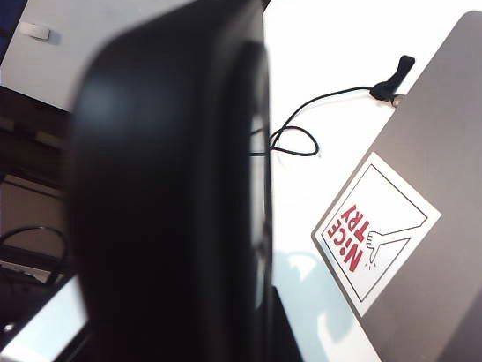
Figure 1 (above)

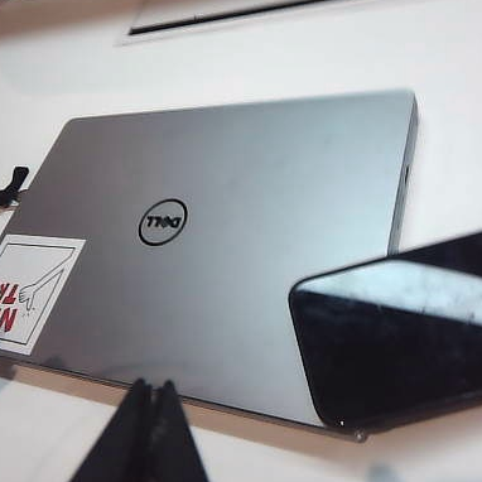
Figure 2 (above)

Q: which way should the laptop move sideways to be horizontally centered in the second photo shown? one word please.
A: right
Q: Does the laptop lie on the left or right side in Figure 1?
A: right
